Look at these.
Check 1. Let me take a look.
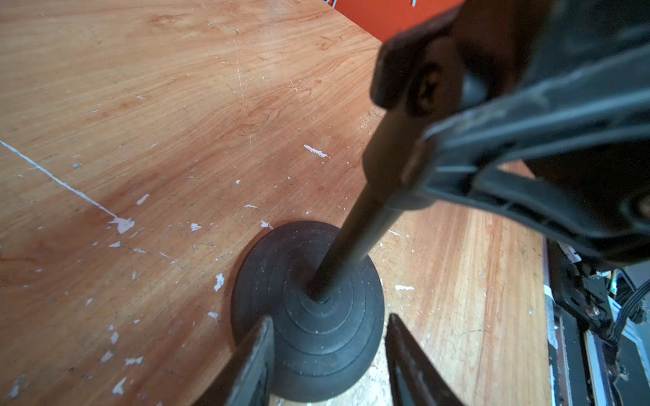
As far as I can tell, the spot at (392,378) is 84 millimetres from the camera.
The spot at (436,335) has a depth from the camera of 190 millimetres.
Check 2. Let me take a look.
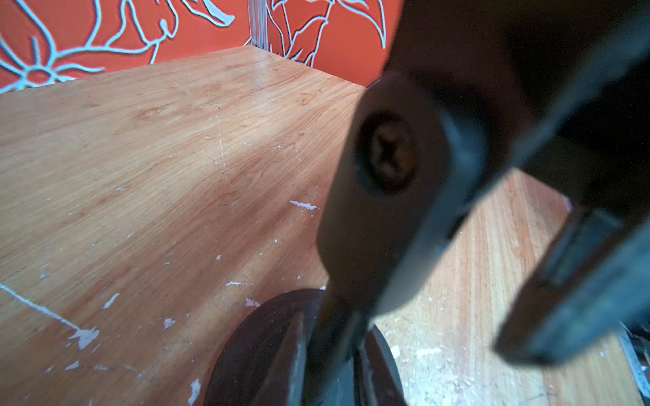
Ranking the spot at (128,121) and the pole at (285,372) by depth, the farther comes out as the spot at (128,121).
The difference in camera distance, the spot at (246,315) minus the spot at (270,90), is -269 millimetres.
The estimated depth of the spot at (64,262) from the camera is 167 millimetres.
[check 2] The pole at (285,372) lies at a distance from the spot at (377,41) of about 627 millimetres.
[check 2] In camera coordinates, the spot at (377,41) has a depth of 537 millimetres.
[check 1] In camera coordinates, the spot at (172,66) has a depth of 256 millimetres.
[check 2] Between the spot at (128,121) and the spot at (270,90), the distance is 223 millimetres.
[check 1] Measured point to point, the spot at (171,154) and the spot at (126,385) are 154 millimetres apart.
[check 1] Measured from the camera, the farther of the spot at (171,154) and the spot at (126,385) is the spot at (171,154).
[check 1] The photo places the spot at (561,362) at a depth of 219 millimetres.
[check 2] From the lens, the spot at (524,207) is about 299 millimetres away.
